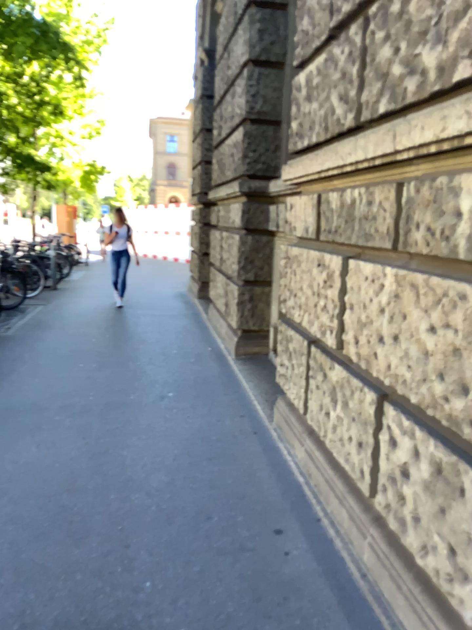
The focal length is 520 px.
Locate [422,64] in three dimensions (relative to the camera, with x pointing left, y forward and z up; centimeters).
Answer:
(-61, 171, 82)

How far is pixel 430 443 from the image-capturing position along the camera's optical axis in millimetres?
1656

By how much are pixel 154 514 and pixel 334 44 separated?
246 cm

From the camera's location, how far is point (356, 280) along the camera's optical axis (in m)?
2.23

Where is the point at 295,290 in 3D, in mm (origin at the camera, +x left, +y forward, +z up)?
(-347, 3111, 136)

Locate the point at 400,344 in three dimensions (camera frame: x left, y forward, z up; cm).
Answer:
(-58, 185, -11)

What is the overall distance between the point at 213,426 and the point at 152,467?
72cm

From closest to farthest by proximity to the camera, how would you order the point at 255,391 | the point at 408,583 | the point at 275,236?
the point at 408,583, the point at 255,391, the point at 275,236

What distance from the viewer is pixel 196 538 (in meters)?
2.39

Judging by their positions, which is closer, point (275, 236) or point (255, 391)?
point (255, 391)

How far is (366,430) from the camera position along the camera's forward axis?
214 centimetres

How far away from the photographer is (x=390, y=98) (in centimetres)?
193

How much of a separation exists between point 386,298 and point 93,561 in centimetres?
165

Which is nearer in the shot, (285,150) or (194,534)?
(194,534)

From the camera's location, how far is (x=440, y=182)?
159 cm

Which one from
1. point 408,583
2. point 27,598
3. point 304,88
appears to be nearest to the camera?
point 408,583

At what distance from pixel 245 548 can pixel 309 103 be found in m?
2.34

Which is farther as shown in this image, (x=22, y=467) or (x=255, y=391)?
(x=255, y=391)

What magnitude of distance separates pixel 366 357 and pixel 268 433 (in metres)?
1.57

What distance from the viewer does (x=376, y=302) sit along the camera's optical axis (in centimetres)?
204

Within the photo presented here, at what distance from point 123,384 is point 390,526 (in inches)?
120

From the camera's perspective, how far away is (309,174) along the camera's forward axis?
2793 millimetres

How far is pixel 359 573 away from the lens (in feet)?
6.95
